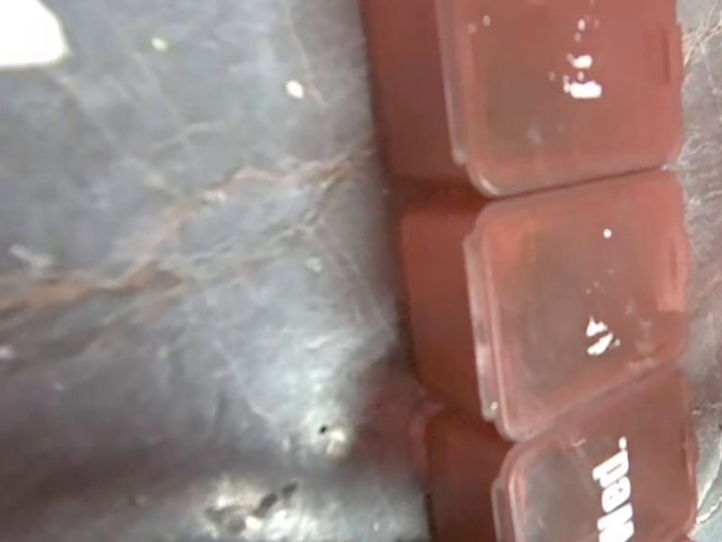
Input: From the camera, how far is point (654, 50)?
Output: 8.2 cm
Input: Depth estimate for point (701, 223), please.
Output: 12.5 cm
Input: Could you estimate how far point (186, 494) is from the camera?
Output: 8.5 cm
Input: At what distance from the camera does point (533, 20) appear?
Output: 7.2 cm
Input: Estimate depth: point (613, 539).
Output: 8.7 cm
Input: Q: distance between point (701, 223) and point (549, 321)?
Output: 7.0 cm
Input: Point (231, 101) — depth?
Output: 8.3 cm
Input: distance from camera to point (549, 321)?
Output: 7.8 cm
